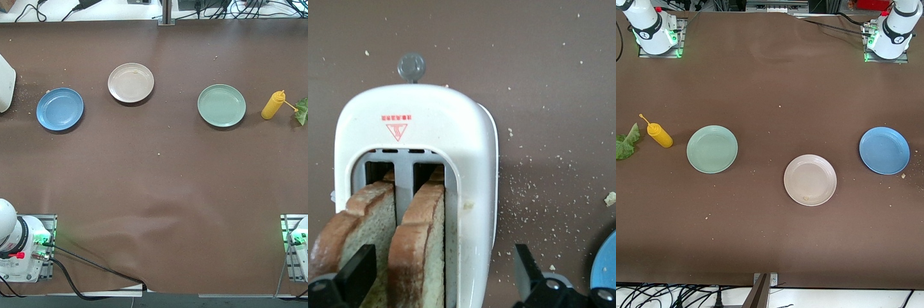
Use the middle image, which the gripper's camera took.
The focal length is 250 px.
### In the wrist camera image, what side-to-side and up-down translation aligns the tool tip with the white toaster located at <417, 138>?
left by 0.9 in, up by 2.9 in

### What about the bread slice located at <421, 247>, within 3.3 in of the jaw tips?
yes

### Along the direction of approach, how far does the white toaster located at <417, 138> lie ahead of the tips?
1.2 in

